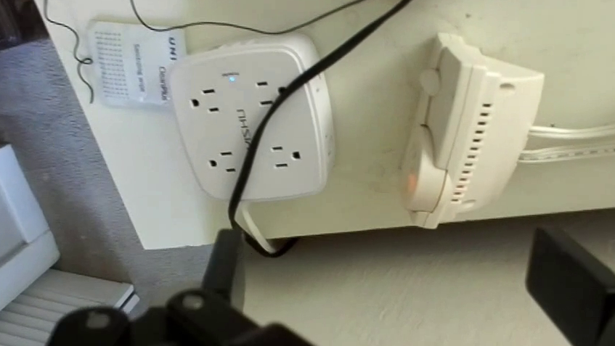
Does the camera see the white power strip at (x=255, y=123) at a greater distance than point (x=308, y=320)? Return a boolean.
false
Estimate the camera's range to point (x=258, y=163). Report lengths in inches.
Roughly 14.5 in.
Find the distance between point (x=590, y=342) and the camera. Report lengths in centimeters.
The depth is 13.0 cm.
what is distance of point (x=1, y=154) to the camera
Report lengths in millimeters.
I'd estimate 1311 mm.
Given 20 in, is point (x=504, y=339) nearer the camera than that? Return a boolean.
true
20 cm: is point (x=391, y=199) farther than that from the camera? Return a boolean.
true
